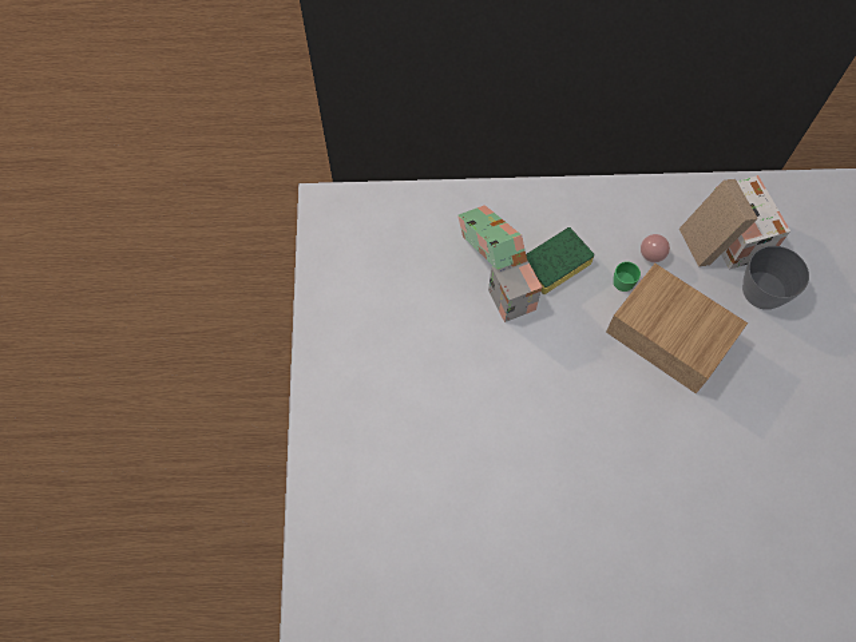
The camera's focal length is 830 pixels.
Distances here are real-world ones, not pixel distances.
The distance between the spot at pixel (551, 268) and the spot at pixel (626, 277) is 11.1 centimeters.
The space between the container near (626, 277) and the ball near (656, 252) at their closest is 2.5 centimeters.
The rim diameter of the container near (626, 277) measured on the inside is 3.2 centimeters.
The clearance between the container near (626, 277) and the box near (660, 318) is 0.6 centimeters.
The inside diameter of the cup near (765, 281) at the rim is 7.7 centimeters.
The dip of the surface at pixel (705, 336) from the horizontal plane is 0°.
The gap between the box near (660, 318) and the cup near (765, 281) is 5.1 centimeters.
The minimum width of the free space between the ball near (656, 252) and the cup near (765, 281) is 10.3 centimeters.
